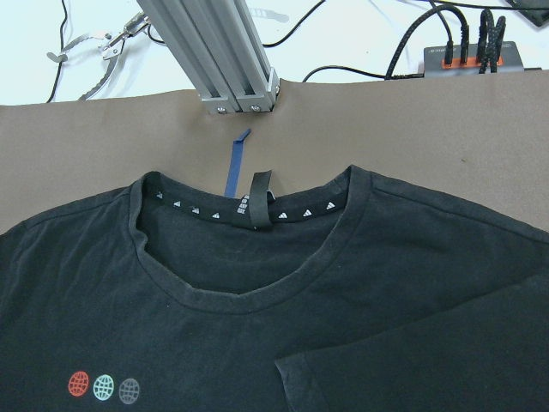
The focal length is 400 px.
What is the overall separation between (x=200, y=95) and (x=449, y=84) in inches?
8.39

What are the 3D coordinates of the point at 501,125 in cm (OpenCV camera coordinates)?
(17.3, -6.1, 30.4)

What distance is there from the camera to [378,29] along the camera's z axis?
0.502 m

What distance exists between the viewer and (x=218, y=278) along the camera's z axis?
31.2cm

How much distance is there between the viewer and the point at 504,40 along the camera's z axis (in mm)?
430

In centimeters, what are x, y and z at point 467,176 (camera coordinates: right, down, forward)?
(14.3, -2.1, 29.7)

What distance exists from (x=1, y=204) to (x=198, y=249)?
0.239 m

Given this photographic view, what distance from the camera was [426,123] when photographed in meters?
0.321

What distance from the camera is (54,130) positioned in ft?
1.411

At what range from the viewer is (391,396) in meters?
0.248

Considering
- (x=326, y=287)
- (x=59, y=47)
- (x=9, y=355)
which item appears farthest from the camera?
(x=59, y=47)

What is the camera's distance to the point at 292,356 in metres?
0.272

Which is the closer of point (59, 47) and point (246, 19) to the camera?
point (246, 19)

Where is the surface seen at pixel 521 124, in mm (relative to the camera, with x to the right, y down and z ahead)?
(187, -61, 300)

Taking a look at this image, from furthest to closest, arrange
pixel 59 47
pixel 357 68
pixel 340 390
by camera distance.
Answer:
pixel 59 47
pixel 357 68
pixel 340 390

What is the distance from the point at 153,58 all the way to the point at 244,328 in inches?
18.01

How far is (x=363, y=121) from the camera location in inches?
13.24

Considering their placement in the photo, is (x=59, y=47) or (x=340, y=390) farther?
(x=59, y=47)

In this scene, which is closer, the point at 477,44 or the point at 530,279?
the point at 530,279

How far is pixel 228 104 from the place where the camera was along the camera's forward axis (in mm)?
355

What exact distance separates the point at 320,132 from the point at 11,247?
1.020 ft

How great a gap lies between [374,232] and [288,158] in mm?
99
